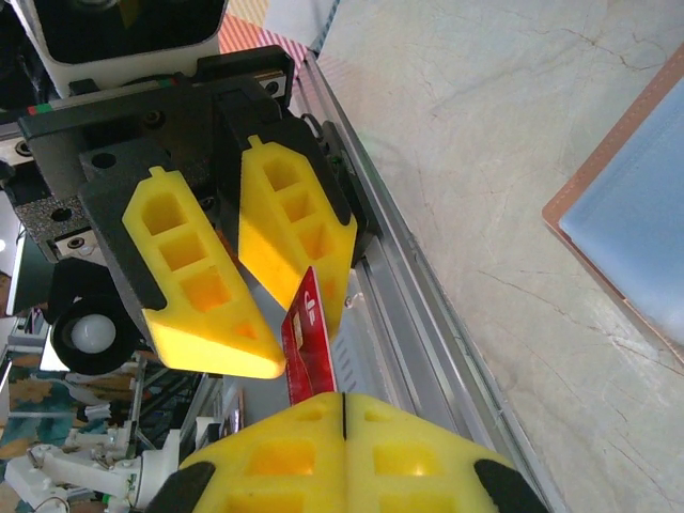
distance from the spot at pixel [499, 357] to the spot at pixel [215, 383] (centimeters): 65
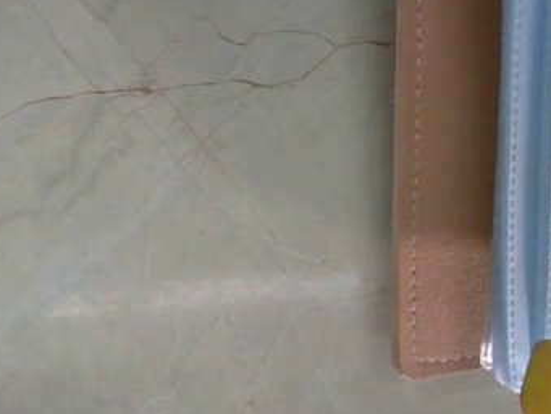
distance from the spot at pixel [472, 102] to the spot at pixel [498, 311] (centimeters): 4
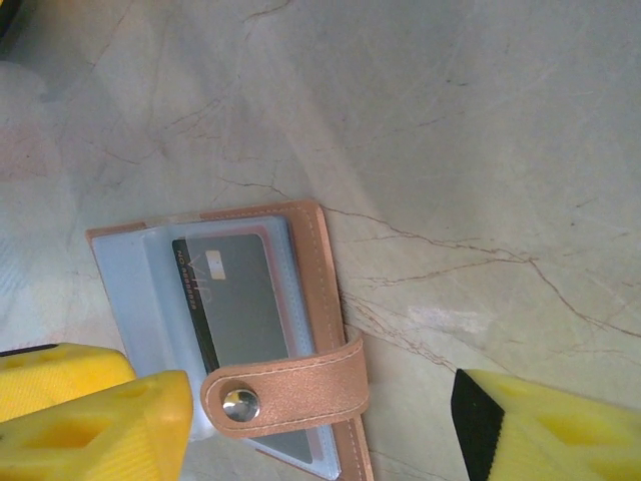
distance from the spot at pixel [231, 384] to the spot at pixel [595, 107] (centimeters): 10
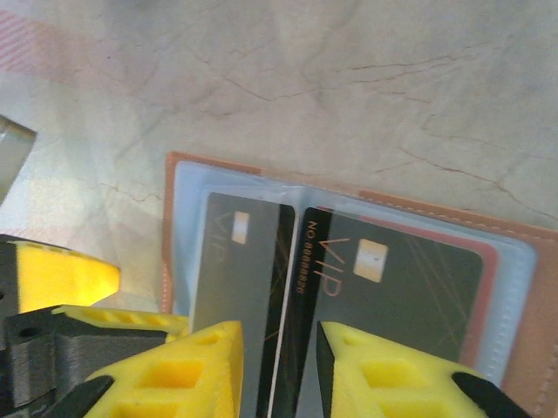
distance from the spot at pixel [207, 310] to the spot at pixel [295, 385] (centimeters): 5
